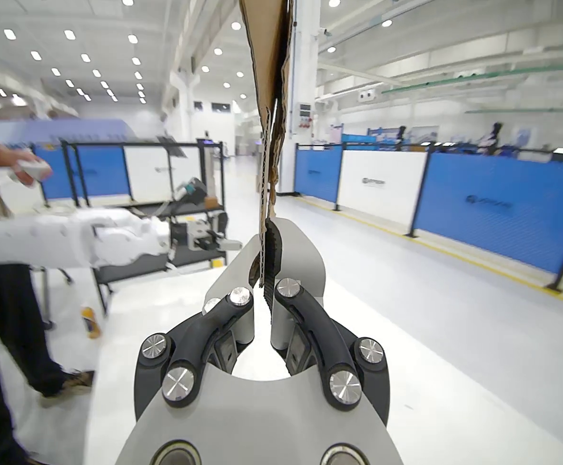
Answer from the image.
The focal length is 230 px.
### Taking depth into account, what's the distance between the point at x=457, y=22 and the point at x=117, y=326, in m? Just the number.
5.440

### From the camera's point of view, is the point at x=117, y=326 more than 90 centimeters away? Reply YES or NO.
NO

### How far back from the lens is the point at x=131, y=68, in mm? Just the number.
4654

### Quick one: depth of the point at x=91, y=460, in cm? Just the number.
25.2

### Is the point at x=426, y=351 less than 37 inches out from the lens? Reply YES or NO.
YES

